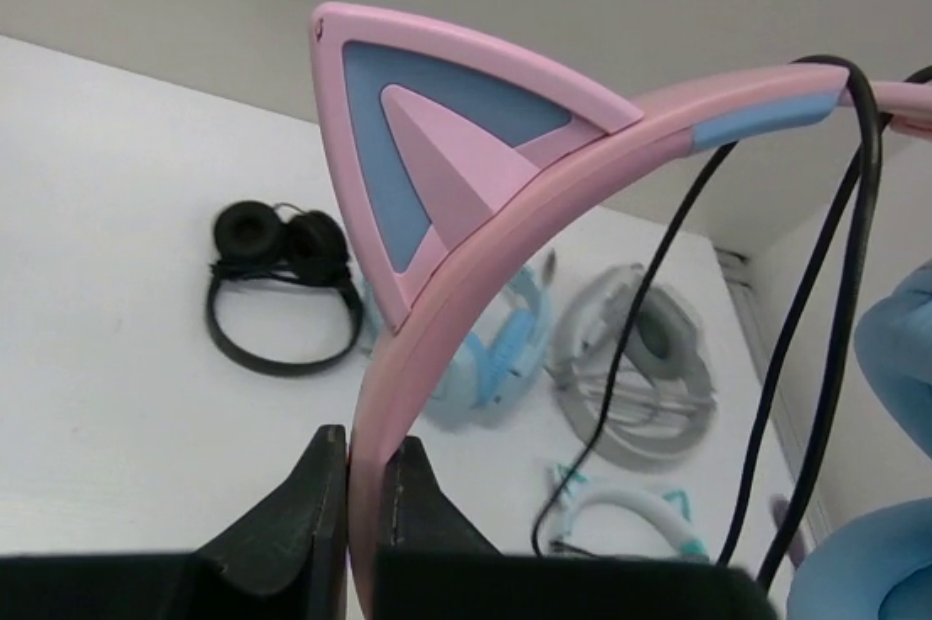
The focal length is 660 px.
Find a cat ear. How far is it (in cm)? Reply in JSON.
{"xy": [433, 147], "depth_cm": 10.4}
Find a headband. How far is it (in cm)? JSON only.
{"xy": [444, 307], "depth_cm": 11.1}
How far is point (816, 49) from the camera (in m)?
0.724
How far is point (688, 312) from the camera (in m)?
0.736
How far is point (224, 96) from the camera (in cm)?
74.8
